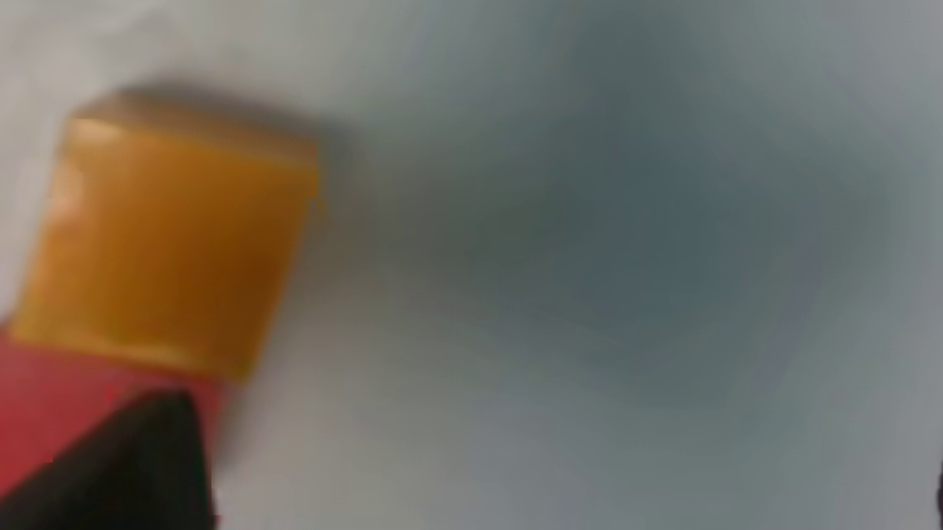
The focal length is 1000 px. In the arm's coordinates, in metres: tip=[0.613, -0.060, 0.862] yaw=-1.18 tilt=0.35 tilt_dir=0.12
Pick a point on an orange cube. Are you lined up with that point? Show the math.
Orange cube: at (174, 246)
Going straight down, the gripper lands at: (482, 285)
Gap right in the picture ~ -0.055 m
Gap up in the picture ~ 0.014 m
Picture right, in the arm's axes = (cos(yaw), sin(yaw)) = (cos(-1.18), sin(-1.18)) = (0.381, -0.925)
Picture up, in the arm's axes = (-sin(yaw), cos(yaw)) = (0.925, 0.381)
Move = gap right * picture right + gap up * picture up = -0.055 * (0.381, -0.925) + 0.014 * (0.925, 0.381) = (-0.008, 0.056) m
Target = tip + move = (0.613, -0.060) + (-0.008, 0.056) = (0.605, -0.004) m
Distance to move = sqrt((-0.008)**2 + 0.056**2) = 0.057 m
Lined up (within 0.02 m)? 0.057 >= 0.02, so no
